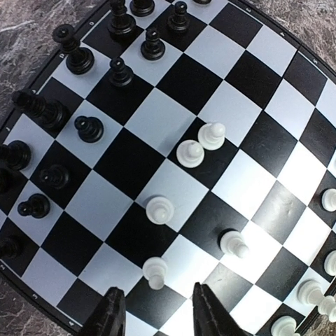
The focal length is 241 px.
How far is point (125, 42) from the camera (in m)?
0.14
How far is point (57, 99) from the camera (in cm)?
14.4
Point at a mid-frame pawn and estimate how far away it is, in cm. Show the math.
Pixel: (159, 208)
Opposite edges: (147, 202), (171, 218)
Size in pixels = sqrt((171 - 147)^2 + (218 - 202)^2) = 29 px
True size ≈ 1.6 cm
Depth = focal length * true size / size in pixels = 241 * 1.6 / 29 = 13.3 cm
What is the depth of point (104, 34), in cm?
14.6
